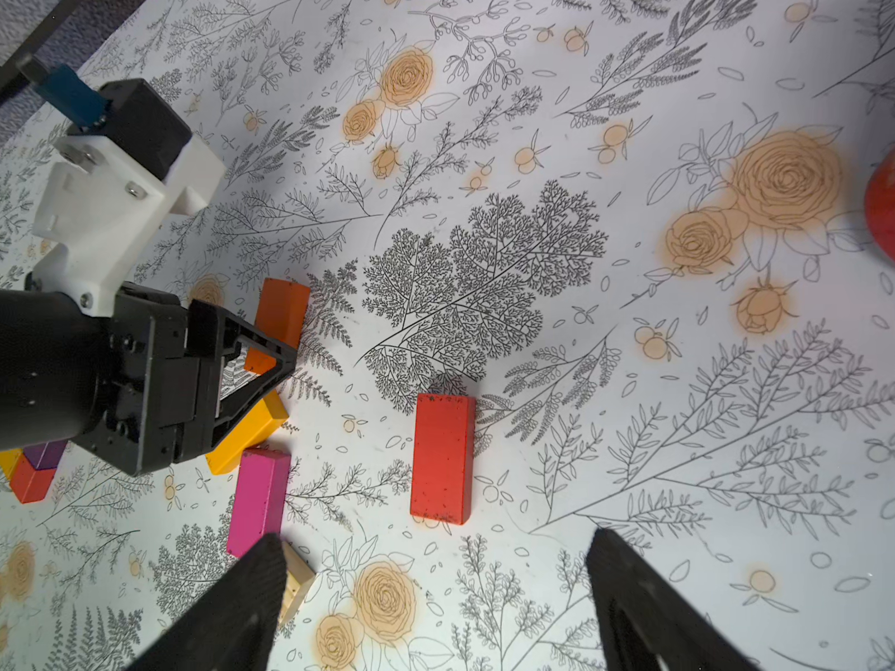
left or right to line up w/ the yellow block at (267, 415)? From what I can see, left.
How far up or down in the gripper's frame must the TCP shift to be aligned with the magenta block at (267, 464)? For the arm to point straight at the magenta block at (267, 464), its up/down shift in the gripper's own frame is 84 millimetres down.
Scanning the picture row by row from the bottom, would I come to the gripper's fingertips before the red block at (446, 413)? Yes.
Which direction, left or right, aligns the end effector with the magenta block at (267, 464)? Easy: left.
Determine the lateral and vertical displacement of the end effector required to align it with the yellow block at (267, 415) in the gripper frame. The alignment correction needed for the yellow block at (267, 415) in gripper coordinates is 108 millimetres left and 61 millimetres down.
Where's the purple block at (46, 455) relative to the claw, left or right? Hmm, left.
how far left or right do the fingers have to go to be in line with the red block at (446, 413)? From here, 5 millimetres right.
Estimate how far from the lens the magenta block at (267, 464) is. The magenta block at (267, 464) sits about 236 millimetres away.
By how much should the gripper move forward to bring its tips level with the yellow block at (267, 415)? About 132 millimetres along the axis.
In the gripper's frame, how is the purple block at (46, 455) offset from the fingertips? In gripper coordinates, the offset from the fingertips to the purple block at (46, 455) is 337 millimetres left, 142 millimetres down and 183 millimetres forward.
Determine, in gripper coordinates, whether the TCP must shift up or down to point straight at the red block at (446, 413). In the end effector's frame, the vertical direction toward the red block at (446, 413) is down.
